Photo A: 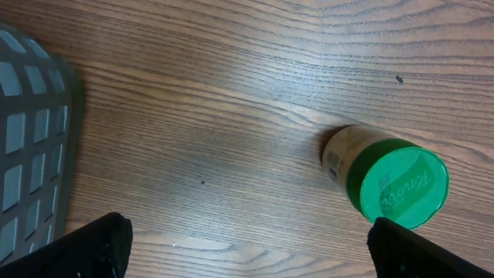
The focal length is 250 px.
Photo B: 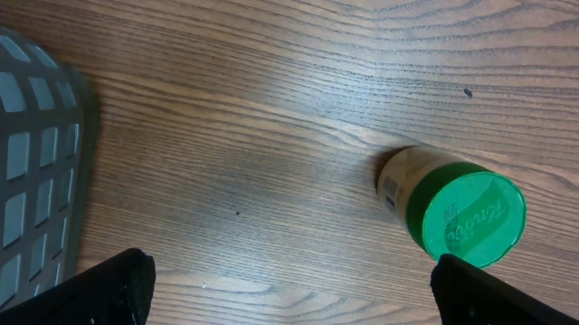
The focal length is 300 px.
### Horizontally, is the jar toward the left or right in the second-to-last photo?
Right

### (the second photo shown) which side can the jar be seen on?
Right

